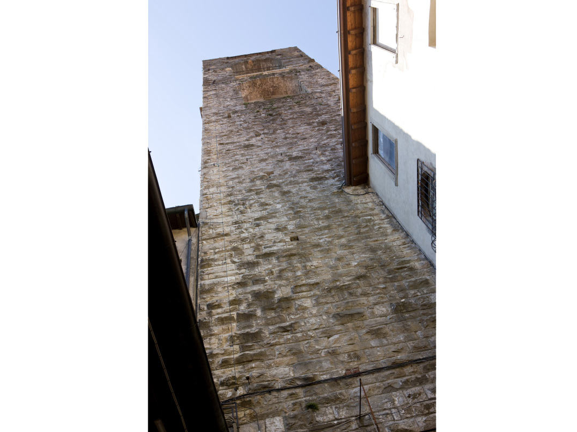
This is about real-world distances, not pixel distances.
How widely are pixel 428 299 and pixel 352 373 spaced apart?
1.83 m

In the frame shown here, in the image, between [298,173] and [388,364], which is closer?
[388,364]

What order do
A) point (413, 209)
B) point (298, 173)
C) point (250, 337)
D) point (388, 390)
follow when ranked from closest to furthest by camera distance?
point (388, 390)
point (250, 337)
point (413, 209)
point (298, 173)

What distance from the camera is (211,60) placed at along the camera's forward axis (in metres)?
22.9

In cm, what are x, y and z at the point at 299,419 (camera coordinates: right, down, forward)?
(12, 228, 561)

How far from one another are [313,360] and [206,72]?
16771 millimetres

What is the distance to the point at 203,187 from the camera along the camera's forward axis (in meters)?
11.8

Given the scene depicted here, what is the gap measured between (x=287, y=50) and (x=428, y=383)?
19614 mm

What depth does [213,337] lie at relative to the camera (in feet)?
23.1

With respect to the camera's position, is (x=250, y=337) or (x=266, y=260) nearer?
(x=250, y=337)

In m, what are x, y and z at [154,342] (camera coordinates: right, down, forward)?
(-0.99, 0.94, 3.71)

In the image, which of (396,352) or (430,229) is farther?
(430,229)

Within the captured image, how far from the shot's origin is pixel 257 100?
63.6ft

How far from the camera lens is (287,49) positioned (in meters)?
23.1

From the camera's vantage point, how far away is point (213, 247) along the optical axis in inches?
365

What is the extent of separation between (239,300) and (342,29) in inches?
215

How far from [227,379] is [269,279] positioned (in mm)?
2175

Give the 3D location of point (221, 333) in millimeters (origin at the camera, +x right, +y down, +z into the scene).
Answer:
(-942, 1665, 7101)

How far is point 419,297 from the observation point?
7323 millimetres

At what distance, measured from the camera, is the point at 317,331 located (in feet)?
22.7

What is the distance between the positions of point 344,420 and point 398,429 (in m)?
0.58

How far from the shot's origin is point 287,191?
36.2ft

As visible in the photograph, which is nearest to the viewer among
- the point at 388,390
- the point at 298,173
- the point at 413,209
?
the point at 388,390
